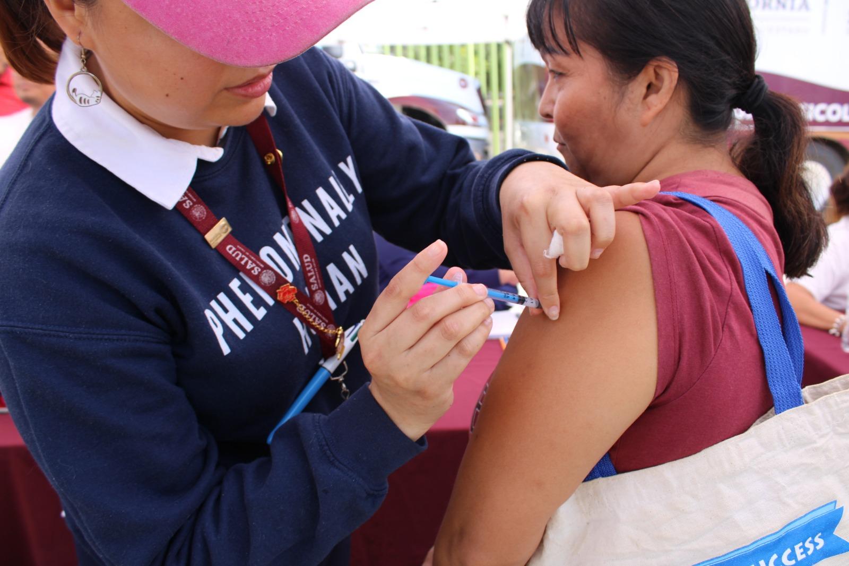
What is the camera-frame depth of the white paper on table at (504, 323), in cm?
261.9
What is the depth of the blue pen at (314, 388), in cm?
104.2
